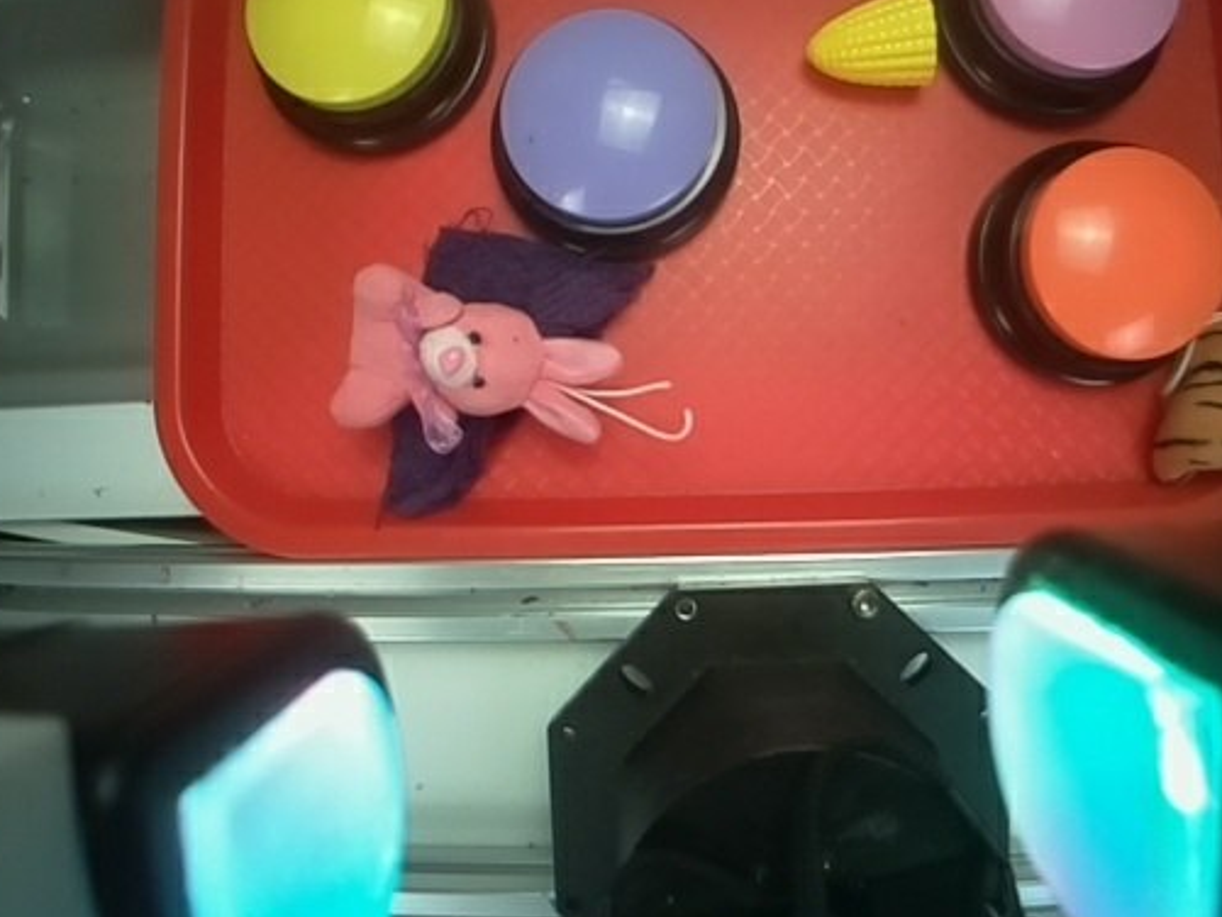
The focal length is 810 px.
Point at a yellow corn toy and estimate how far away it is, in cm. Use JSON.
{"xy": [876, 37], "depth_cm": 27.5}
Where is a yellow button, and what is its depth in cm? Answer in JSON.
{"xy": [347, 8], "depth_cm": 25.9}
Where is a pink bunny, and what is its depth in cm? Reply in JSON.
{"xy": [464, 354], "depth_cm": 25.8}
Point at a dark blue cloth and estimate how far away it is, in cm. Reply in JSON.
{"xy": [537, 291], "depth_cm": 27.9}
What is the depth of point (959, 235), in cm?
29.3
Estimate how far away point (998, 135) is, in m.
0.29
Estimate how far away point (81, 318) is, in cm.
30.3
